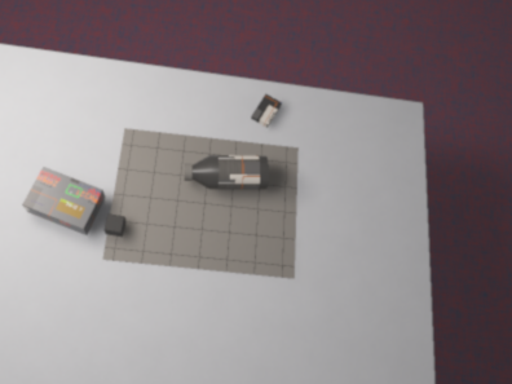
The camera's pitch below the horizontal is 69°.
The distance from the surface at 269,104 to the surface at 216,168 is 18.5 centimetres.
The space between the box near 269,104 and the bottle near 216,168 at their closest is 7.3 centimetres.
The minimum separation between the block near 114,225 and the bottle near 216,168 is 11.5 centimetres.
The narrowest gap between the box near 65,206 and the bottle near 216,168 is 13.4 centimetres.
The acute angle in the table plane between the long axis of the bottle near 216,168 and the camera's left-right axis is 3°.
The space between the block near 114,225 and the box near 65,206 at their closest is 2.2 centimetres.
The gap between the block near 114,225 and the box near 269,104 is 29.5 centimetres.
